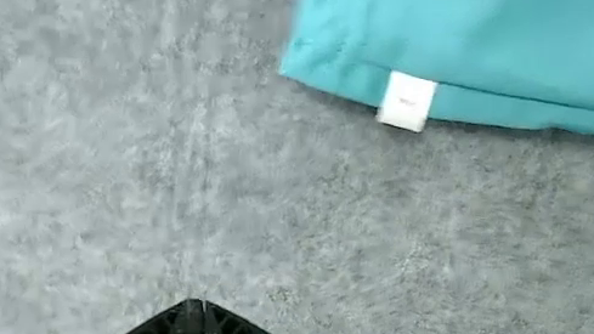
[request] Camera-to-white tag range in cm? Use a full sentence.
[reply] The estimated depth of the white tag from the camera is 18.1 cm.
[request] Edge to edge, how wide is the white tag in cm? Use a full sentence.
[reply] To grasp the white tag, the gripper must open about 1.5 cm.
